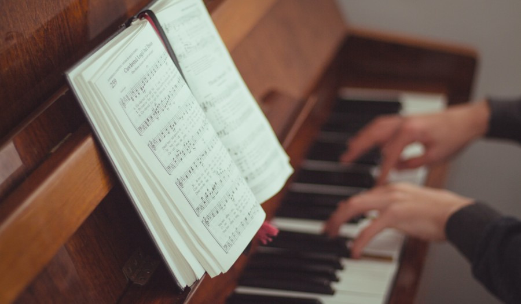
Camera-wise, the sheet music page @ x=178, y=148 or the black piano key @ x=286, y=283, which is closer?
sheet music page

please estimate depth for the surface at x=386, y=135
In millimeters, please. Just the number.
929

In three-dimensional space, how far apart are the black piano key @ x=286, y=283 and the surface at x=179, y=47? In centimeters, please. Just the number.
23.6

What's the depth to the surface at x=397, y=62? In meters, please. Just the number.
1.087

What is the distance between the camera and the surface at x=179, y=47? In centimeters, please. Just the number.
64.6

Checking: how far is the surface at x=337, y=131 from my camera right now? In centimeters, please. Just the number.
97.6

